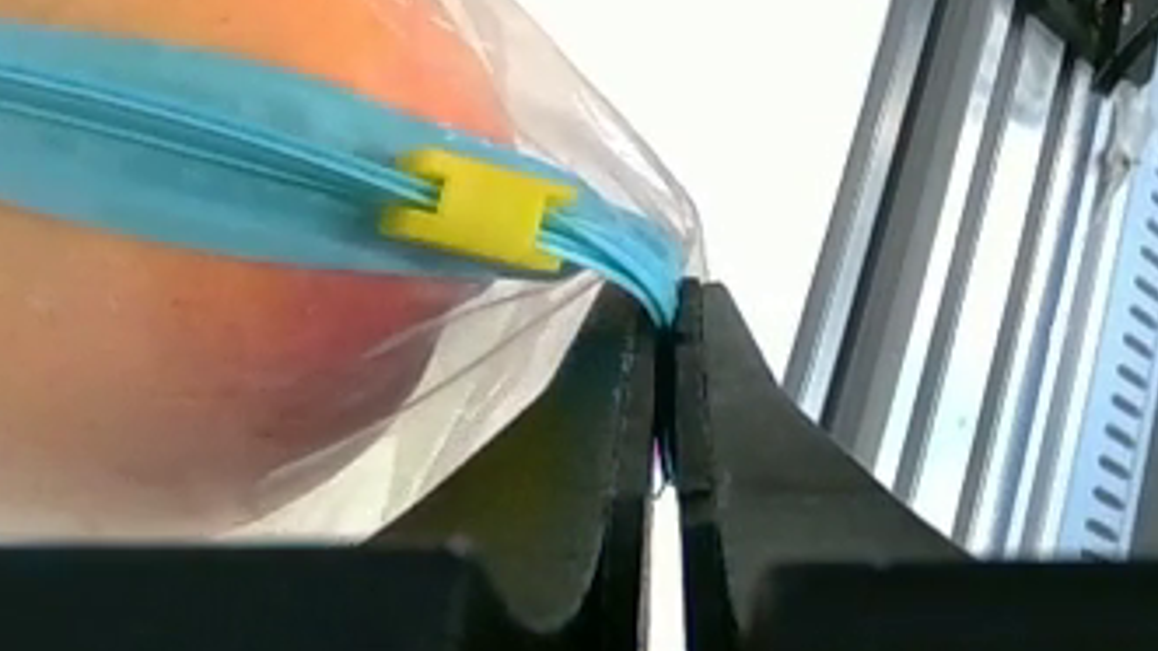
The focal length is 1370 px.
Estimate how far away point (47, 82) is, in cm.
10.7
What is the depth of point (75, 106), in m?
0.11
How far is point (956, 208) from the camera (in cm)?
43.4
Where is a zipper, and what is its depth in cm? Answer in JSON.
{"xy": [166, 145], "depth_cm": 11.0}
